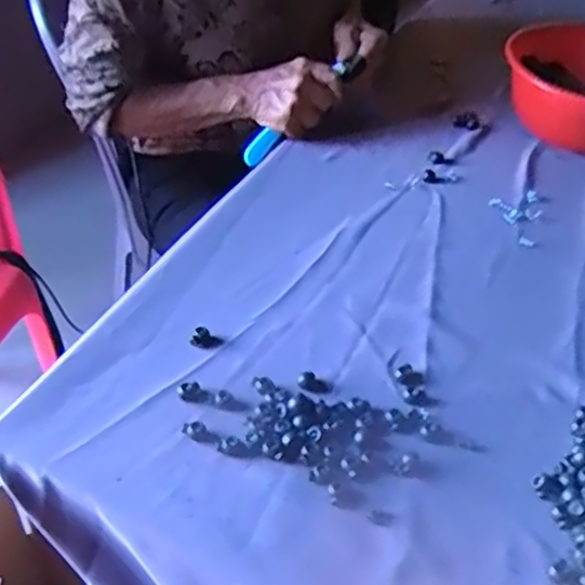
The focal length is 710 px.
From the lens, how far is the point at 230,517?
499mm

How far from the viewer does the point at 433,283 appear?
0.74m

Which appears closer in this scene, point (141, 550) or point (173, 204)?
point (141, 550)

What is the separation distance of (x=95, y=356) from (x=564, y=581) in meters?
0.41

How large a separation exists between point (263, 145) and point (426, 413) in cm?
47.8

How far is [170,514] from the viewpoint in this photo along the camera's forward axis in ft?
1.62

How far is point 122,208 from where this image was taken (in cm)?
115.7

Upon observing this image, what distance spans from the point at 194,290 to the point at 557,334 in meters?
0.35

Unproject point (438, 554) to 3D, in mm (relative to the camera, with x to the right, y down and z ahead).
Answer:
(105, 188, 493)

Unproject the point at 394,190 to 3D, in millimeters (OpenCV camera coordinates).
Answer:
(117, -114, 869)

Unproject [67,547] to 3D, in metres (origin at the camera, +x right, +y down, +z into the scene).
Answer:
(-0.179, 0.203, 0.532)

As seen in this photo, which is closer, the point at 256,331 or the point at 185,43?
the point at 256,331

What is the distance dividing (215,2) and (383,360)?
0.52m

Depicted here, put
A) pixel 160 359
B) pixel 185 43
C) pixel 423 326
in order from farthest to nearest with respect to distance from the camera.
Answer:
pixel 185 43 > pixel 423 326 > pixel 160 359

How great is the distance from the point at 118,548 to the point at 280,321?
10.15 inches

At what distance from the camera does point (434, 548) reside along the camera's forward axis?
1.626ft

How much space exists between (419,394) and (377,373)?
0.137ft

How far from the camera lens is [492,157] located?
3.122 feet

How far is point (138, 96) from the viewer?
92.5 cm

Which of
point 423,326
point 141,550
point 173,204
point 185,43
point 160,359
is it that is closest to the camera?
point 141,550

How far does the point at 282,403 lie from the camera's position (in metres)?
0.57

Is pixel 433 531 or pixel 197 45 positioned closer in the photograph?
pixel 433 531

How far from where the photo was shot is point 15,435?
1.766 feet
